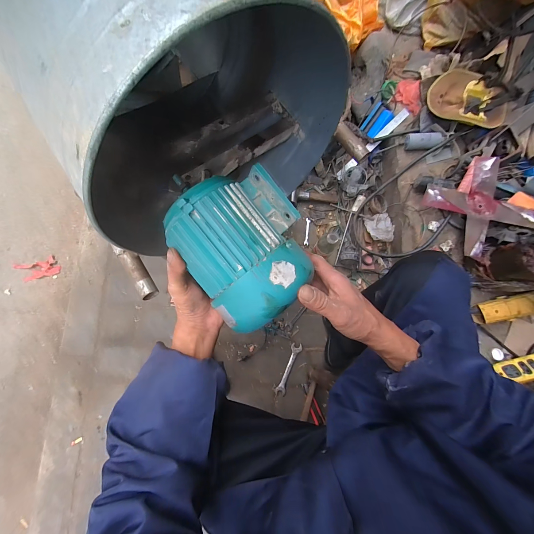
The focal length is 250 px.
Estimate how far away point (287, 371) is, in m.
0.848
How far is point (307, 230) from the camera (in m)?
0.997
